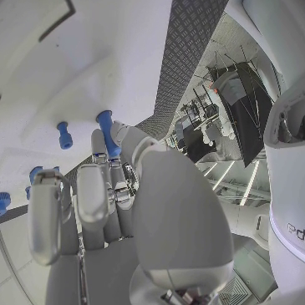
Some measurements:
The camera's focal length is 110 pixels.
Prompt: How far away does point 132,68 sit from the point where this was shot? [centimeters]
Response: 9.7cm.

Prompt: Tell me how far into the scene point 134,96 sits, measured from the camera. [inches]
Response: 5.5in.

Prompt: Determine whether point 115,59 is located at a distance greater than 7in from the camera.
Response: No.

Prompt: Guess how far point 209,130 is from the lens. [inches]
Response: 87.5in.

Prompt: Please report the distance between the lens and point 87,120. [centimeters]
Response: 11.6cm.

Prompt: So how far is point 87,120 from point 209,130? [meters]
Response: 2.484m.

